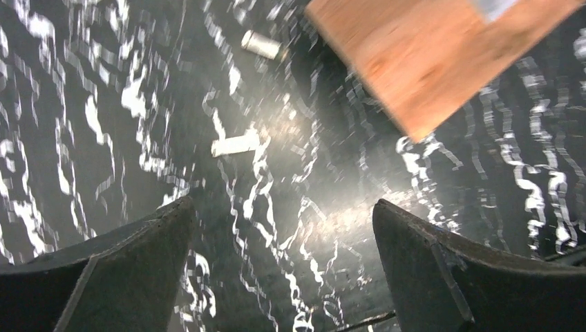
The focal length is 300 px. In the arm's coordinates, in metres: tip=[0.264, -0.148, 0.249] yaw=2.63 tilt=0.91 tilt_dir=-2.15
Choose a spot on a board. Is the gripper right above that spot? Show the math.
Board: pixel (426, 48)
Spot straight below the gripper: (269, 188)
Gap right in the picture ≈ 0.197 m
Gap up in the picture ≈ 0.177 m
Picture right, in the arm's axes = (cos(yaw), sin(yaw)) = (cos(2.63), sin(2.63)) = (-0.872, 0.490)
Picture up, in the arm's axes = (-sin(yaw), cos(yaw)) = (-0.490, -0.872)
Move = gap right × picture right + gap up × picture up = 0.197 × (-0.872, 0.490) + 0.177 × (-0.490, -0.872) = (-0.259, -0.058) m
New position = tip + move = (0.264, -0.148) + (-0.259, -0.058) = (0.005, -0.206) m
Length of the move = √((-0.259)² + (-0.058)²) = 0.265 m
Lined up (within 0.02 m)? 0.265 ≥ 0.02, so no
